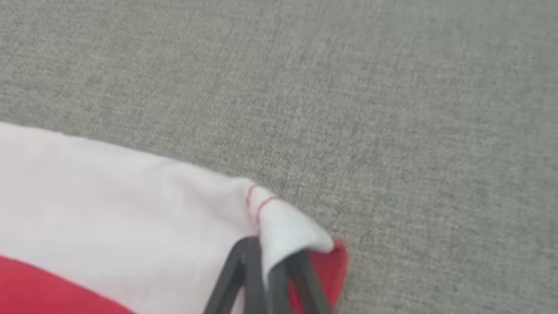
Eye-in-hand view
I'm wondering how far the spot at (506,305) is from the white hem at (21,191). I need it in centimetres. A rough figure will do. 11
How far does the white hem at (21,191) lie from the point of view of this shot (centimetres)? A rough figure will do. 13
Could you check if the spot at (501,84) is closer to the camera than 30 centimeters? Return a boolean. True
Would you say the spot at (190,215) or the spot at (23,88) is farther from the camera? spot at (23,88)
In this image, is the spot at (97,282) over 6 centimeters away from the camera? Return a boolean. True
